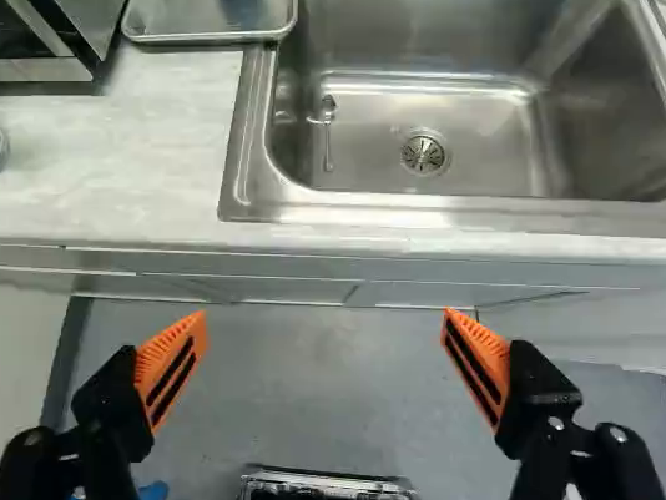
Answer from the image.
The camera sees the spot at <453, 354> at a depth of 17.0 centimeters.
From the camera, the spot at <55, 344> is more distant than the spot at <136, 85> by 60.8 centimeters.
Behind the spot at <614, 464>, at a greater camera distance, sits the spot at <488, 274>, by 32.2 centimeters.
Comparing the spot at <583, 152> and the spot at <149, 414>, the smaller distance from the camera belongs to the spot at <149, 414>.
In the real scene, the spot at <149, 414> and the spot at <614, 464> are separated by 16.6 centimeters, point to point.
The spot at <488, 274> lies at a distance from the spot at <453, 354> of about 28.6 centimeters.
As the crow flies, the spot at <583, 152> to the spot at <136, 85> is 72.1 centimeters.
